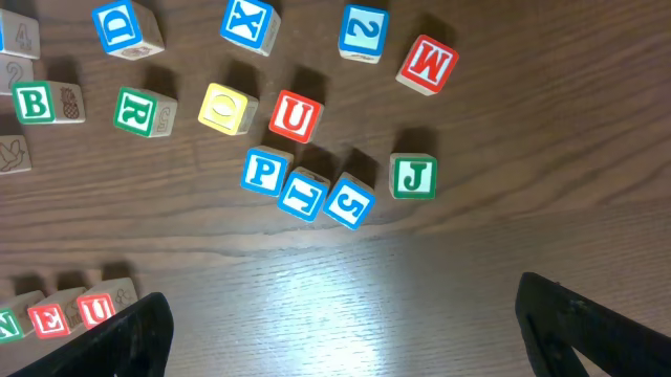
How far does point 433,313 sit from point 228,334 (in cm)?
18.7

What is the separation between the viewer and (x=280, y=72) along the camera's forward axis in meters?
0.265

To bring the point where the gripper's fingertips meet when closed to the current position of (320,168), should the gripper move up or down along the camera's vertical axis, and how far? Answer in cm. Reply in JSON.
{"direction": "up", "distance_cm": 5.0}

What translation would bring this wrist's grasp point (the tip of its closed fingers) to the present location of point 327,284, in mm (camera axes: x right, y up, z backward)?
(-4, -50, -202)

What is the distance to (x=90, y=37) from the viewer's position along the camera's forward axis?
269 millimetres

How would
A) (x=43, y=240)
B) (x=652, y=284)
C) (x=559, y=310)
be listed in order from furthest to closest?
(x=43, y=240) > (x=652, y=284) > (x=559, y=310)

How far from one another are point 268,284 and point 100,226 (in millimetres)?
159

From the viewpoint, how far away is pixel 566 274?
281mm

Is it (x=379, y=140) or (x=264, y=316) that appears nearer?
(x=379, y=140)

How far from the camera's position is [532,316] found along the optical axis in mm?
88

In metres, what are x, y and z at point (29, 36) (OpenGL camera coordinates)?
(-0.236, 0.118, -0.264)

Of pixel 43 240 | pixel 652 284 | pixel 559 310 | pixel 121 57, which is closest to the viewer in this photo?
pixel 559 310

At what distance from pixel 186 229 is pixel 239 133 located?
0.338ft

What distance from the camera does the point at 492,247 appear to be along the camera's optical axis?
0.280 meters

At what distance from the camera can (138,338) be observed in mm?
81

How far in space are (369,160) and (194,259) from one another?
17.6 centimetres

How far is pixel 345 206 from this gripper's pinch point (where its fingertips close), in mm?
157

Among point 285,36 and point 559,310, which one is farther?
point 285,36

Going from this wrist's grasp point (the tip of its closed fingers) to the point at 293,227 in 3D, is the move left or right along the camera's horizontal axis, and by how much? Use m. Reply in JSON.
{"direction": "left", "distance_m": 0.033}

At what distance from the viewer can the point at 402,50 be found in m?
0.256

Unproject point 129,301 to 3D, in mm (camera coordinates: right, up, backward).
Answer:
(-181, -103, -302)

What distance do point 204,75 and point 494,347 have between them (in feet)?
1.104

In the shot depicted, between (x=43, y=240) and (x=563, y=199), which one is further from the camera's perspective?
(x=43, y=240)

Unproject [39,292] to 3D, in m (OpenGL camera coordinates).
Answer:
(-0.274, -0.099, -0.315)

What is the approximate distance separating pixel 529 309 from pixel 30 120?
1.100ft

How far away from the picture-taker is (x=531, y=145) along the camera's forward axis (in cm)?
26.3

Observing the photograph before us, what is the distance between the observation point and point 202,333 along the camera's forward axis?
1.033 ft
